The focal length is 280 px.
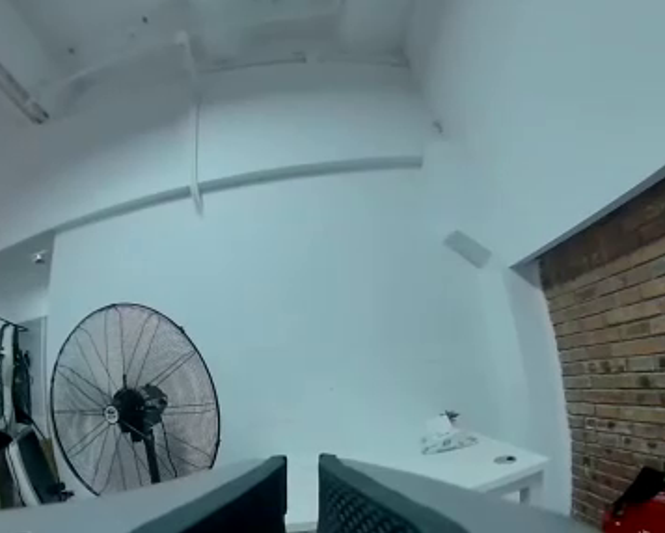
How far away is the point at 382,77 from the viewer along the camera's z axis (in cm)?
171.2

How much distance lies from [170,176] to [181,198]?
14.0 centimetres

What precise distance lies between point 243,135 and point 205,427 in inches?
56.73

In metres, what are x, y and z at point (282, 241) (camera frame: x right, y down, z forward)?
(-0.235, -0.122, 1.321)

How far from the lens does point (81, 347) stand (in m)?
0.743

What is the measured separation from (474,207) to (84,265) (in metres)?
2.023

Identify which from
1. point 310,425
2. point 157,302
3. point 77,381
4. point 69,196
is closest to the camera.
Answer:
point 77,381

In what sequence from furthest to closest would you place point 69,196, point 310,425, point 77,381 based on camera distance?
point 69,196 → point 310,425 → point 77,381

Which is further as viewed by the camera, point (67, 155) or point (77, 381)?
point (67, 155)

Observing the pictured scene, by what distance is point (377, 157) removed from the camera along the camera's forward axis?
146.3cm

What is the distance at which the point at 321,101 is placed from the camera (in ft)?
5.219

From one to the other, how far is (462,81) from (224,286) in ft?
5.080

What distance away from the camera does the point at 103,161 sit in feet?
4.552

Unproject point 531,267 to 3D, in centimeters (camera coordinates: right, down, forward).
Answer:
(91.3, -2.4, 117.4)

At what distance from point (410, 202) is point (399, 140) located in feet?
1.209

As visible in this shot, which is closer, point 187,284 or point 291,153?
point 187,284

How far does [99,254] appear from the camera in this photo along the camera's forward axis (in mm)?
1238

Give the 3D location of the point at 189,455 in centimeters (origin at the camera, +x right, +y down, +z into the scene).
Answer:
(-49.7, 64.6, 76.2)

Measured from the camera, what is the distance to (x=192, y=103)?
1555 mm

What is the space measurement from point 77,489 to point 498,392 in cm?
213.0

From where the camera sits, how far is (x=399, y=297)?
1264 mm

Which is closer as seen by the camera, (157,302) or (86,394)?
(86,394)

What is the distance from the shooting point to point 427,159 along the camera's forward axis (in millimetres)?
1472
